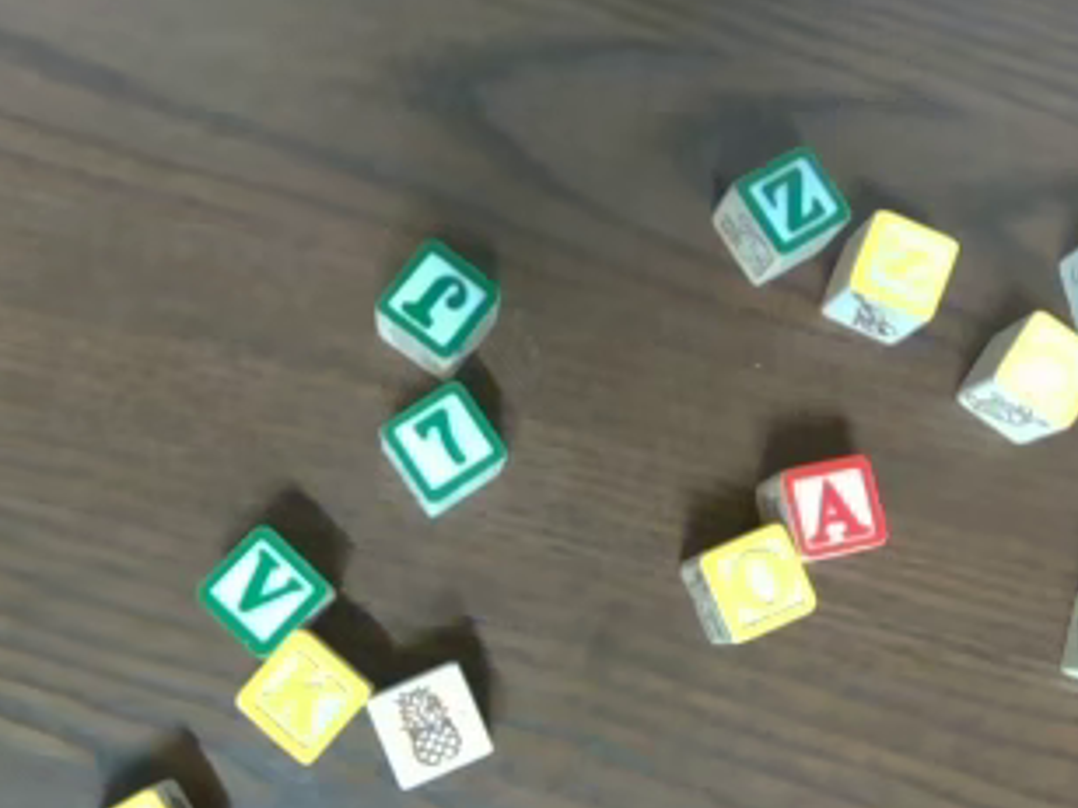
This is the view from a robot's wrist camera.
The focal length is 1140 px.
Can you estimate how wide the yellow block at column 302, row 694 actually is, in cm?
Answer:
3.1 centimetres
